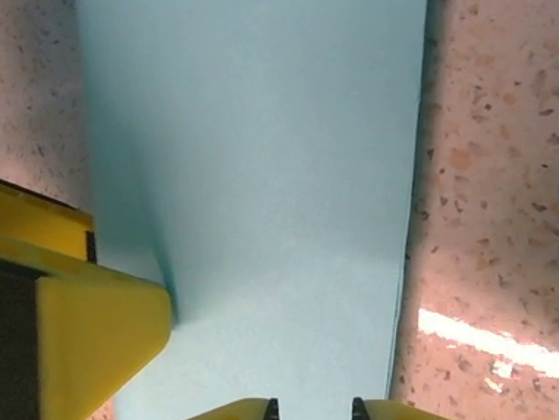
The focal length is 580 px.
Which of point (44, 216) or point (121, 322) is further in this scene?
point (44, 216)

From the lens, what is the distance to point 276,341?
5.69 inches

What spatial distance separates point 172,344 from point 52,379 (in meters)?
0.054

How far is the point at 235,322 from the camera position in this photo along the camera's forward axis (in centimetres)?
15.0

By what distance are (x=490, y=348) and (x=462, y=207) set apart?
1.13 inches

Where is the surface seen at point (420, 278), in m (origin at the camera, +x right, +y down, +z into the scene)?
(0.029, 0.014, 0.118)

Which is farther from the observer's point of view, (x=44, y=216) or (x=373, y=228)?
(x=44, y=216)

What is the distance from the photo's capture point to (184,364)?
0.543ft

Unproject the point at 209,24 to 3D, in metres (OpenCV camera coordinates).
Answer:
(-0.016, -0.043, 0.135)

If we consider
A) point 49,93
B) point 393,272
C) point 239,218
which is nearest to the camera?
point 393,272

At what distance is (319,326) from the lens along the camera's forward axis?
13.6cm

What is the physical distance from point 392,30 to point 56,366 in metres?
0.092

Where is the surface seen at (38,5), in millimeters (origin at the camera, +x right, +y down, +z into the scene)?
(-79, -68, 193)

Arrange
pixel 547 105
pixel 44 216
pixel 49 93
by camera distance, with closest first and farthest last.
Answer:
pixel 547 105 < pixel 44 216 < pixel 49 93

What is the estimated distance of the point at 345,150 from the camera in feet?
0.389

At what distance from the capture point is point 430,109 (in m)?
0.108

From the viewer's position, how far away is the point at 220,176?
142 millimetres

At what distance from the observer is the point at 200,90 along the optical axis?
0.140 meters

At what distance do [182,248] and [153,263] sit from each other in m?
0.013

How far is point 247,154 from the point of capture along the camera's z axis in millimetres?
136

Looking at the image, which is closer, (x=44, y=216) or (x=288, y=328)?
(x=288, y=328)

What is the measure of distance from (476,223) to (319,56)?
0.046 meters

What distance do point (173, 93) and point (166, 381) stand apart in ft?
0.276
